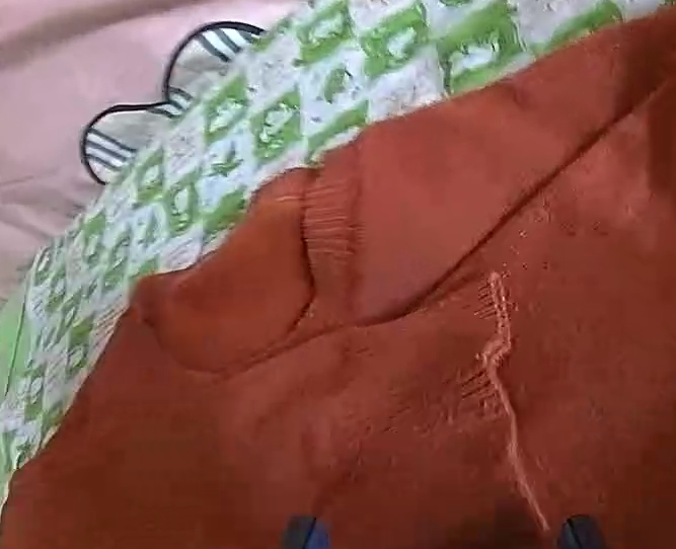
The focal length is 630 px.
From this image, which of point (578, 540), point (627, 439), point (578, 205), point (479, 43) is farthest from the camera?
point (479, 43)

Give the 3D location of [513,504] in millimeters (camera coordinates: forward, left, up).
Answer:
(130, -39, -52)

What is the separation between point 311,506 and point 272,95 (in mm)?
244

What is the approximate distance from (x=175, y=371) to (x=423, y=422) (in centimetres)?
14.2

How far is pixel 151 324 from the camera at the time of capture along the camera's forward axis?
294 millimetres

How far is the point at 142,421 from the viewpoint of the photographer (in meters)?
0.26

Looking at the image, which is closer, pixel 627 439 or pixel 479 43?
pixel 627 439

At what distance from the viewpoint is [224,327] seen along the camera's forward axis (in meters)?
0.25

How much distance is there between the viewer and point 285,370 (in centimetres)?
21.2

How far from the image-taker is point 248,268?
0.25 m

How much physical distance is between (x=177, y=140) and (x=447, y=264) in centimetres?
27.7

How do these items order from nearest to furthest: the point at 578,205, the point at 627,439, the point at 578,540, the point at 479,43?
the point at 578,540
the point at 627,439
the point at 578,205
the point at 479,43

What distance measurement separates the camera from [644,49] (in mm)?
165

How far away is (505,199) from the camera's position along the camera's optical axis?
181 mm

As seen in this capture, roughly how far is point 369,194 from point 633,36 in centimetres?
10.7

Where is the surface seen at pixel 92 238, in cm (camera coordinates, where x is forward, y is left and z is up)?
(45.9, 19.1, 3.3)

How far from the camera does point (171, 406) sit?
249mm

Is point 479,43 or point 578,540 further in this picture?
point 479,43

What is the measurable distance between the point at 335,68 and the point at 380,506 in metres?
0.23

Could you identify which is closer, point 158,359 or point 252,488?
point 252,488

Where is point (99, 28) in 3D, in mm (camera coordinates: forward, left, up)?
(386, 167, 172)

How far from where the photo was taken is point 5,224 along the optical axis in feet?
1.79

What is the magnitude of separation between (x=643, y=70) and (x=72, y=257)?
449 mm
